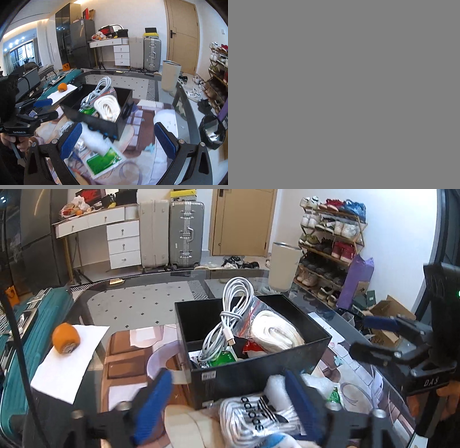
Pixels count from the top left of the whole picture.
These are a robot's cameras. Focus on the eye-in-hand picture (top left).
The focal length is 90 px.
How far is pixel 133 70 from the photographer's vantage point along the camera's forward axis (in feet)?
5.813

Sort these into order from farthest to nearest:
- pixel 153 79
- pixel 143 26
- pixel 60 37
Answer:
pixel 60 37 > pixel 143 26 > pixel 153 79

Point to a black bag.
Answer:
(212, 132)

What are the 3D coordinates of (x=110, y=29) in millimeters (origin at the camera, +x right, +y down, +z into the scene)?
(-189, -1684, 1641)

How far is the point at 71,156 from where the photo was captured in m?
0.153

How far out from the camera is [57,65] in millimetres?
2520

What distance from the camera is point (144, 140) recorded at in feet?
0.614

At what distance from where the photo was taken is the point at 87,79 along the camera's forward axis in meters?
0.523

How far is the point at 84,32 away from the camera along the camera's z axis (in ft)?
5.067

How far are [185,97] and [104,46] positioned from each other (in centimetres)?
235.4

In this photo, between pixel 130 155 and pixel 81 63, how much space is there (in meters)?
2.462

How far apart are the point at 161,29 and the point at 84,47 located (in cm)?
192.6

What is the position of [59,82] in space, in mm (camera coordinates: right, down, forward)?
(-457, -124, 558)

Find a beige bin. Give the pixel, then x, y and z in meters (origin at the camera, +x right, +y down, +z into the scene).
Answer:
(170,77), at (0.210, -0.086, 0.295)

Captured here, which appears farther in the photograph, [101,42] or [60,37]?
[60,37]

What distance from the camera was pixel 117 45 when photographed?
1605 millimetres

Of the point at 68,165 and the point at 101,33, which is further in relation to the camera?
the point at 101,33

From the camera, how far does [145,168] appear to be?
13.0cm

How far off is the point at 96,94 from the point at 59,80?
52.7cm
